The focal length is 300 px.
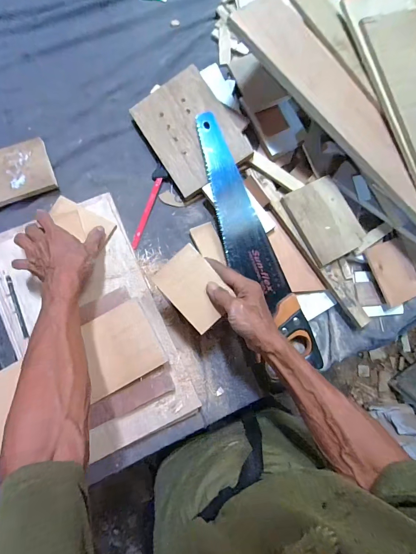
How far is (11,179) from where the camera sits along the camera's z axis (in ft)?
1.82

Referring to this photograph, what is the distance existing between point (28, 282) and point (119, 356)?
21.8cm

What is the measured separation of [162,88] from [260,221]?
325 millimetres

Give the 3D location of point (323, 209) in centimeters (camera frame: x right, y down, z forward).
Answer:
(20.7, -12.0, 53.6)

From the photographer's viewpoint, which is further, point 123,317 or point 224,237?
point 224,237

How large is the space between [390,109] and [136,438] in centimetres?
68.9

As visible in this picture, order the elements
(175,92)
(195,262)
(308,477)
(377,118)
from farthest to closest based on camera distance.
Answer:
1. (175,92)
2. (377,118)
3. (195,262)
4. (308,477)

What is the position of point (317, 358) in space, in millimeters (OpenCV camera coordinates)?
(189, 141, 518)

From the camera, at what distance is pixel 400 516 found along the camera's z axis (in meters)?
0.23

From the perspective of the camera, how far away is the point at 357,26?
52.3 centimetres

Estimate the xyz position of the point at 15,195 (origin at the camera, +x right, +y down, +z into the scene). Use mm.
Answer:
(-356, -151, 552)

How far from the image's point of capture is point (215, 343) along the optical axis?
536mm

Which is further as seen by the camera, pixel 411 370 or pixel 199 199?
pixel 411 370

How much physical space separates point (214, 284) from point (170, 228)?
185mm

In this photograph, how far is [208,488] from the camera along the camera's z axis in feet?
1.29

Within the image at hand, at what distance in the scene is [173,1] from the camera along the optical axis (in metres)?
0.66

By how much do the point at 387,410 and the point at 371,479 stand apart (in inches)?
42.00

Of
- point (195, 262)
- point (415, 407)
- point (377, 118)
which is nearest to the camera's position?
point (195, 262)

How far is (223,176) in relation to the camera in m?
0.54

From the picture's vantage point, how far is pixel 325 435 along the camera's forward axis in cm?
36.3

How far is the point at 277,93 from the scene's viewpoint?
0.58 metres

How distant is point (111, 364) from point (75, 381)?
0.512 feet
